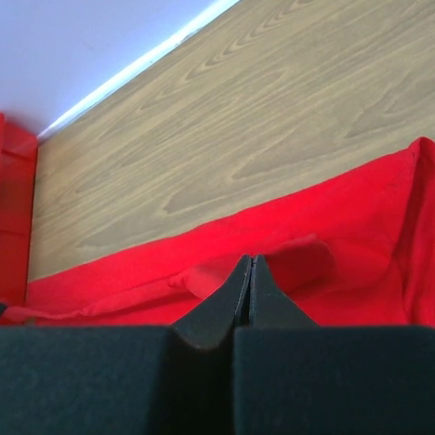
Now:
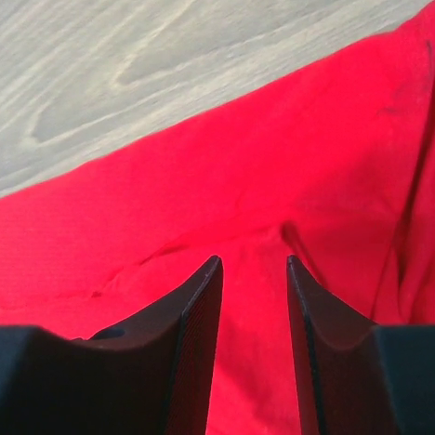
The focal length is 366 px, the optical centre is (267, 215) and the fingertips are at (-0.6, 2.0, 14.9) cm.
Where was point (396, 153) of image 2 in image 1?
[391, 210]
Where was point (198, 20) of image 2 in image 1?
[288, 146]
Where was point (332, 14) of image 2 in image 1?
[366, 146]
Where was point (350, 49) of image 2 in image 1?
[371, 163]
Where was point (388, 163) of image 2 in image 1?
[387, 215]
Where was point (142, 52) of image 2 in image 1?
[250, 161]
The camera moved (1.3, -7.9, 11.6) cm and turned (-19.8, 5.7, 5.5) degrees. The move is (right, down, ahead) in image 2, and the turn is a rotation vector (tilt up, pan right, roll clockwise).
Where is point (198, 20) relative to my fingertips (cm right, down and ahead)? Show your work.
In image 1: (288, 146)
Lens distortion: small
With the camera's turn undone = (288, 146) rotated by (19.8, -5.7, -5.5) degrees = (237, 0)
Disparity in x = 237 − 198 = 39 px
Pixels from centre = 237 − 267 = -30 px
Depth = (focal length × move right − pixels from centre × move ahead) / disparity = (366 × 1.3 − (-30) × 11.6) / 39 = (475.8 − (-348)) / 39 = 823.8 / 39 = 21.1 cm
Right of the camera ≈ -4.0 cm
Down from the camera ≈ -11.4 cm
From the fingertips = (right, down, depth) − fingertips = (-4.0, -11.4, 21.1) − (-0.6, 2.0, 14.9) = (-3.4, -13.4, 6.2) cm
Between the fingers? no
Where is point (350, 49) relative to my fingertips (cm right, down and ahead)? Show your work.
In image 1: (371, 163)
Lens distortion: small
With the camera's turn undone = (371, 163) rotated by (19.8, -5.7, -5.5) degrees = (330, 15)
Disparity in y = 15 − 49 = -34 px
Pixels from centre = 15 − 215 = -200 px
Depth = (focal length × move down − pixels from centre × move ahead) / disparity = (366 × (-7.9) − (-200) × 11.6) / (-34) = (-2891.4 − (-2320)) / (-34) = -571.4 / (-34) = 16.8 cm
Right of the camera = (x − centre x) × depth / focal length = (350 − 267) × 16.8 / 366 = 3.8 cm
Down from the camera = (y − centre y) × depth / focal length = (49 − 215) × 16.8 / 366 = -7.6 cm
From the fingertips = (right, down, depth) − fingertips = (3.8, -7.6, 16.8) − (-0.6, 2.0, 14.9) = (4.4, -9.6, 1.9) cm
Between the fingers? no
